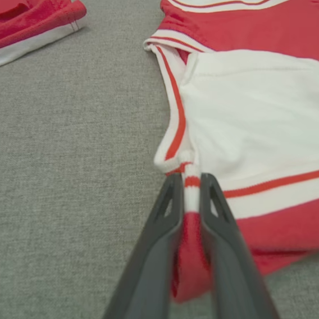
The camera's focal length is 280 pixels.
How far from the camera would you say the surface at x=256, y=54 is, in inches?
7.3 inches.
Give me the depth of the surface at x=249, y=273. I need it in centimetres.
6.5 centimetres.
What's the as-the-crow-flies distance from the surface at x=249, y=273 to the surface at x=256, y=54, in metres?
0.163 metres.
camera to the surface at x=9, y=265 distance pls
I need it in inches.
5.1 inches.
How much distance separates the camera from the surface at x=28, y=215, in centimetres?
14.4 centimetres.
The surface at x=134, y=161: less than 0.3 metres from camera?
Yes.
